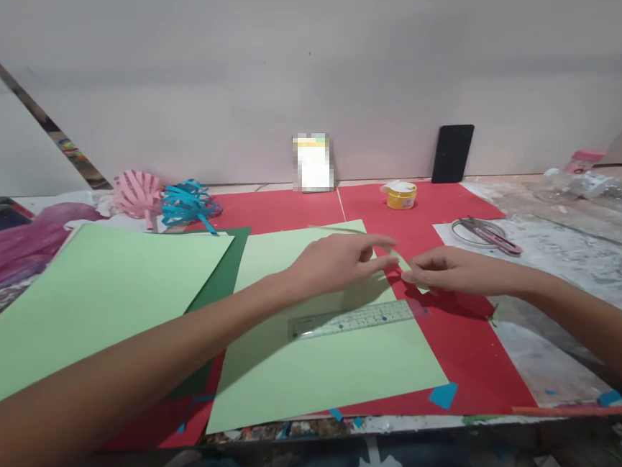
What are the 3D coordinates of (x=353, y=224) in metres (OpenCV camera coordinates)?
(0.072, -0.020, 0.379)

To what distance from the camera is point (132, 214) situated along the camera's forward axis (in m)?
0.509

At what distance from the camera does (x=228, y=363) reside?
292 millimetres

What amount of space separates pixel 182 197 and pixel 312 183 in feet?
0.874

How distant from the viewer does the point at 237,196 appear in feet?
1.837

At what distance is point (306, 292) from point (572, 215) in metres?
0.517

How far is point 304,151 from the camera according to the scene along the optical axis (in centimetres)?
48.3

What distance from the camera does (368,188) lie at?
0.531 m

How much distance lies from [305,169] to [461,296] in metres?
0.420

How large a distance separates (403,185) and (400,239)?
15.8cm

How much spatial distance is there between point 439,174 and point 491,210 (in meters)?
0.164

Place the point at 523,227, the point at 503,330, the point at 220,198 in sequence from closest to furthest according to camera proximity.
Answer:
the point at 503,330 < the point at 523,227 < the point at 220,198

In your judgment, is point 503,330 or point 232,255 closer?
point 503,330

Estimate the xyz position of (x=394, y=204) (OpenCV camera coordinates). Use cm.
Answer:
(16.6, -7.7, 43.2)

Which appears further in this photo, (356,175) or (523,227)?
(356,175)

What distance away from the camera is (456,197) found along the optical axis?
0.448m

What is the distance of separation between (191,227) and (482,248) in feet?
1.695

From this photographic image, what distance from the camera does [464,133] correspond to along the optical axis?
17.12 inches

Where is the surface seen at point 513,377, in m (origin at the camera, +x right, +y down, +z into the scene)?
(0.184, 0.174, 0.189)

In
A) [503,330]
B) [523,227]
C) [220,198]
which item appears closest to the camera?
[503,330]

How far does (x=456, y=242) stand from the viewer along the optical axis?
1.111 feet

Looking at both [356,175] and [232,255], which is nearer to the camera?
[232,255]

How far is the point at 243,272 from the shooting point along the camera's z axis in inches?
13.53
